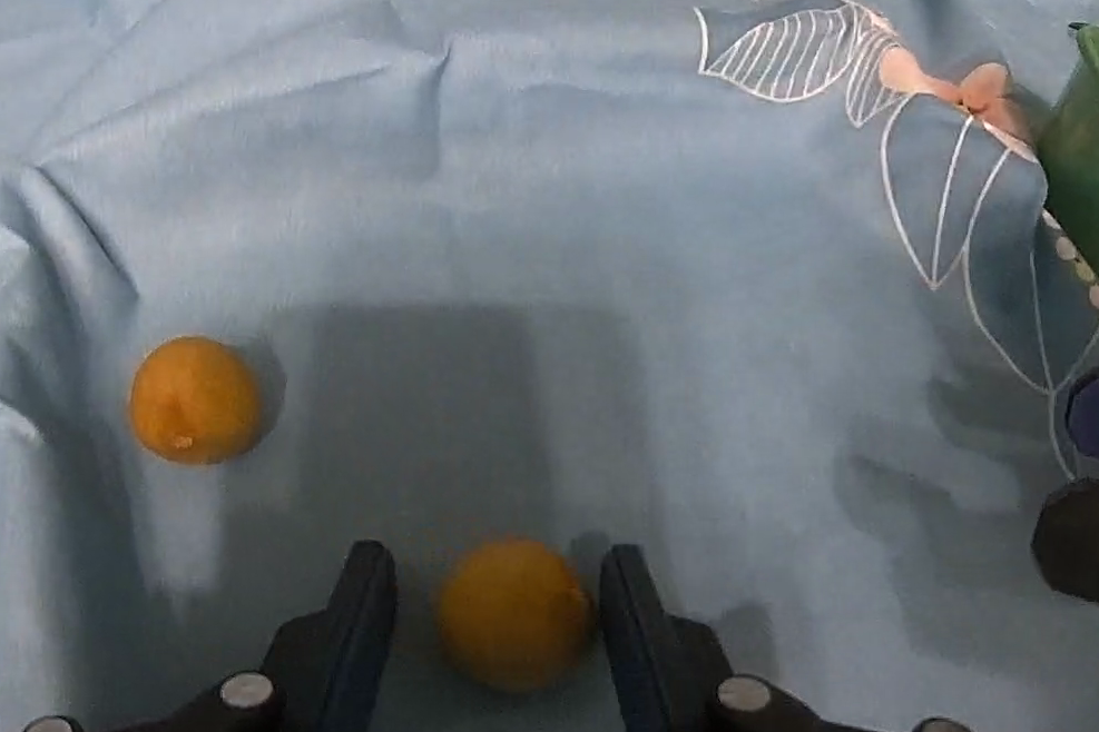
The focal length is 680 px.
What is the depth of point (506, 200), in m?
0.175
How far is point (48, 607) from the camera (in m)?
0.086
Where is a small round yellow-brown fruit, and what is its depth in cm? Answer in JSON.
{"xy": [516, 616], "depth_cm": 10.2}
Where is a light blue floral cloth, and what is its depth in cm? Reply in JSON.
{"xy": [602, 179], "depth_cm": 18.1}
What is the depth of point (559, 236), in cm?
17.2
